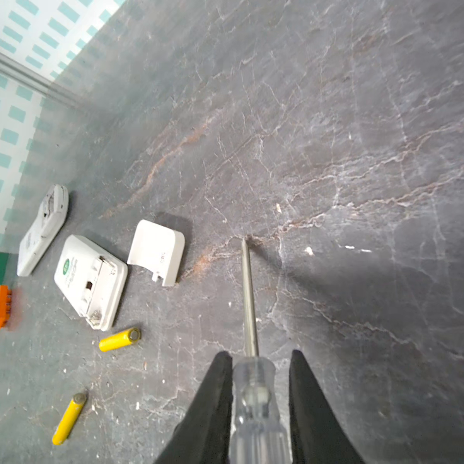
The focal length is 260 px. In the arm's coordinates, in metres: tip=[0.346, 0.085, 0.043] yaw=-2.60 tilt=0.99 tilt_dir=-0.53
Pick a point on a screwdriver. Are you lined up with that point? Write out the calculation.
Screwdriver: at (260, 435)
Going straight down, the gripper lands at: (257, 370)
Offset right in the image ≈ 0.011 m
Offset up in the image ≈ -0.013 m
Image right, in the arm's axes = (cos(yaw), sin(yaw)) = (cos(-2.60), sin(-2.60)) = (-0.857, -0.516)
Image up, in the arm's axes = (-sin(yaw), cos(yaw)) = (0.516, -0.857)
Move = offset right × image right + offset up × image up = 0.011 × (-0.857, -0.516) + (-0.013) × (0.516, -0.857) = (-0.016, 0.005) m
Goal = tip + move = (0.346, 0.085) + (-0.016, 0.005) = (0.330, 0.090) m
Distance to move = √((-0.016)² + 0.005²) = 0.017 m
Lined up (within 0.02 m)? 0.017 < 0.02, so yes
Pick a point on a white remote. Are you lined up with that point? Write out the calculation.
White remote: at (46, 226)
Going straight down, the gripper lands at: (257, 370)
Offset right in the image ≈ -0.354 m
Offset up in the image ≈ 0.130 m
Image right, in the arm's axes = (cos(yaw), sin(yaw)) = (cos(-2.60), sin(-2.60)) = (-0.857, -0.516)
Image up, in the arm's axes = (-sin(yaw), cos(yaw)) = (0.516, -0.857)
Move = offset right × image right + offset up × image up = -0.354 × (-0.857, -0.516) + 0.130 × (0.516, -0.857) = (0.370, 0.071) m
Goal = tip + move = (0.346, 0.085) + (0.370, 0.071) = (0.716, 0.156) m
Distance to move = √(0.370² + 0.071²) = 0.377 m
Lined up (within 0.02 m)? 0.377 ≥ 0.02, so no
